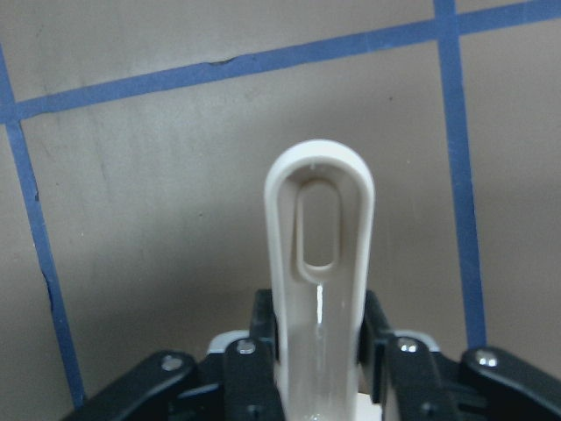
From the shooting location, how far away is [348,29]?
20.1 cm

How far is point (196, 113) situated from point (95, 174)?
0.230 ft

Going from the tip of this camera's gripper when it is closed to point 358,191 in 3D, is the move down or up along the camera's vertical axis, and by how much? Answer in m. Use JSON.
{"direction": "up", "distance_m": 0.045}

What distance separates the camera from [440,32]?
0.640 ft

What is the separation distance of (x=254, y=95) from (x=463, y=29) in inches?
4.15

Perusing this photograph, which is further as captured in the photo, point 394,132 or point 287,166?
point 394,132

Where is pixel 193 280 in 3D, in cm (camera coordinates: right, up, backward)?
(-5.4, -4.0, -23.4)

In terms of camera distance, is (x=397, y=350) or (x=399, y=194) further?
(x=399, y=194)

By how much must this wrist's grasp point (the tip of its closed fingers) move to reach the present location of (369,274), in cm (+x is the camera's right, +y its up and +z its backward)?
(3.2, 0.5, -5.9)

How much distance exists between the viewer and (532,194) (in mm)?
200

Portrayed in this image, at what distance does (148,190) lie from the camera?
0.753ft

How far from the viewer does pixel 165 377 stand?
9.7cm

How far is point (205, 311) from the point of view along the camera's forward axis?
0.772ft

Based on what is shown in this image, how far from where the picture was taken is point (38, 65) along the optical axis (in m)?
0.23

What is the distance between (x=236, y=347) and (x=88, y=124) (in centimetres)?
17.7

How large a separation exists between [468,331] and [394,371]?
0.14 metres

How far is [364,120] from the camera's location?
0.677ft

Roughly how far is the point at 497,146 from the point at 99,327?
244mm

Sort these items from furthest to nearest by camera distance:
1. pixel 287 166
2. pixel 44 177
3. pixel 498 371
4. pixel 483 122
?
pixel 44 177 > pixel 483 122 > pixel 287 166 > pixel 498 371

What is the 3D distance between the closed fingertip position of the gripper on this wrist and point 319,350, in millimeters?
18

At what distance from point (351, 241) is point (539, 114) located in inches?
4.71

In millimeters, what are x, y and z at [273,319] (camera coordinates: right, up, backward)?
(-5, -35, -131)

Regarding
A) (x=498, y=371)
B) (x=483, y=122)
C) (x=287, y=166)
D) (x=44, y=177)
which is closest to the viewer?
(x=498, y=371)

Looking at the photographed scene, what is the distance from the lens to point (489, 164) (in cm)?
20.1

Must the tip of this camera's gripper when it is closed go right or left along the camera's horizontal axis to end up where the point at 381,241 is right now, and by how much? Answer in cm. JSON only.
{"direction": "right", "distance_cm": 3.8}

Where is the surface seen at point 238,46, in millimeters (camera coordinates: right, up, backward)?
(-25, 84, -210)

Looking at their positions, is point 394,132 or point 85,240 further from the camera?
point 85,240
